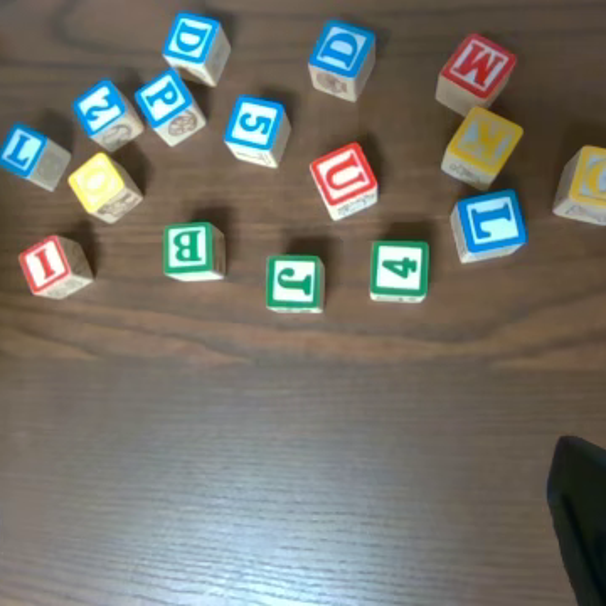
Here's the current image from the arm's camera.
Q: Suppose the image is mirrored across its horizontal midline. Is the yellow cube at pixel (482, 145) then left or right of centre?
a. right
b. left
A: a.
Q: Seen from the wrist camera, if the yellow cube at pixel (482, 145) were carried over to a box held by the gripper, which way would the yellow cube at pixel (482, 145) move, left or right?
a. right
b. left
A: b.
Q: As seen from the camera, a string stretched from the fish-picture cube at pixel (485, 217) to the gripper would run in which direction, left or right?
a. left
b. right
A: a.
